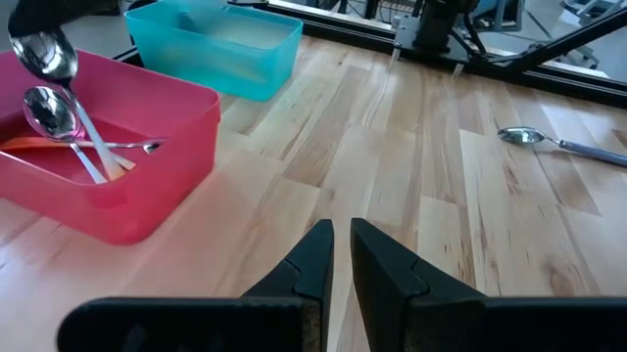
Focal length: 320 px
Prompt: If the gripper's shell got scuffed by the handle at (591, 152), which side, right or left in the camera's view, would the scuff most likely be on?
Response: right

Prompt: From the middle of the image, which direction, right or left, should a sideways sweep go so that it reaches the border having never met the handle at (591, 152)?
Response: left

